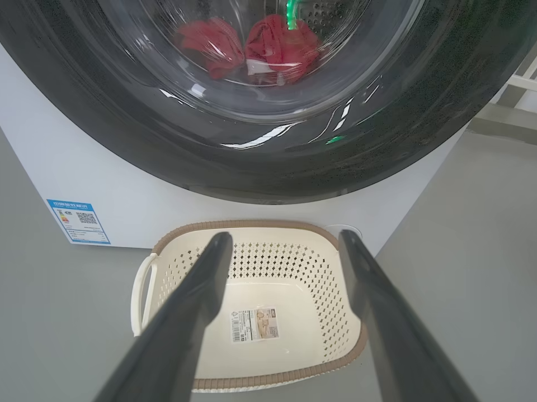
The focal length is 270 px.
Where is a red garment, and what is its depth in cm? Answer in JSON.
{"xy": [211, 38], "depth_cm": 35.3}
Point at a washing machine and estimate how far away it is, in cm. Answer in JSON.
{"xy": [193, 110], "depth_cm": 32.1}
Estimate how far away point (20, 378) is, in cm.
37.6
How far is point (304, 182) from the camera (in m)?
0.356
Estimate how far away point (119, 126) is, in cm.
30.2
